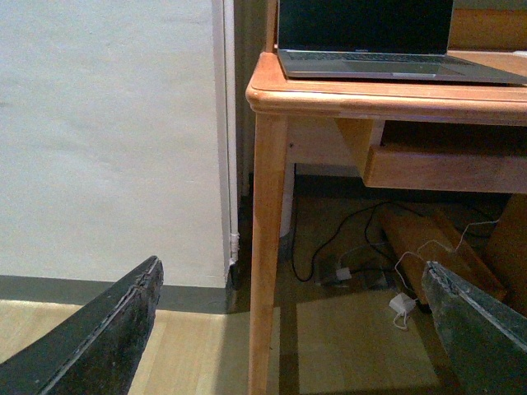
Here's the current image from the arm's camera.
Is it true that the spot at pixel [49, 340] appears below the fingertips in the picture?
yes
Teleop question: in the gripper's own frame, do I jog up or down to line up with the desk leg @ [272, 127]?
down
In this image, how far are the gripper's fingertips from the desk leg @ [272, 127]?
~285 millimetres
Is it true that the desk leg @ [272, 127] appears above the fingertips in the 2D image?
yes
